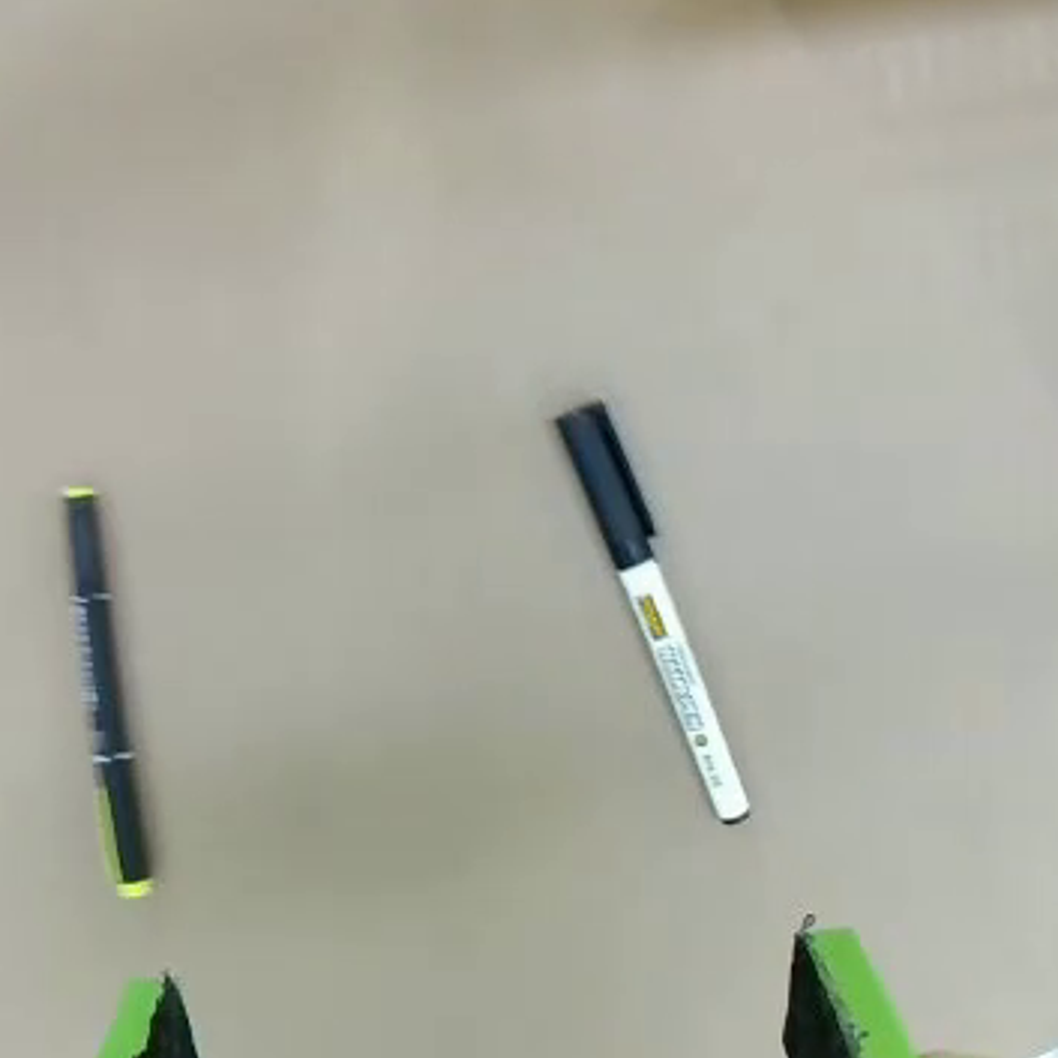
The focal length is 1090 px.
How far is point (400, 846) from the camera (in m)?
0.343
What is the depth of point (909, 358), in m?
0.310
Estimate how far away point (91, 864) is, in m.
0.351
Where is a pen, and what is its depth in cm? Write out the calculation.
Position in the image: (103, 690)
Edges: (80, 489), (133, 896)
Size in pixels = sqrt((133 - 80)^2 + (896 - 489)^2) = 410 px
True size ≈ 13.3 cm
Depth = focal length * true size / size in pixels = 1090 * 13.3 / 410 = 35.4 cm
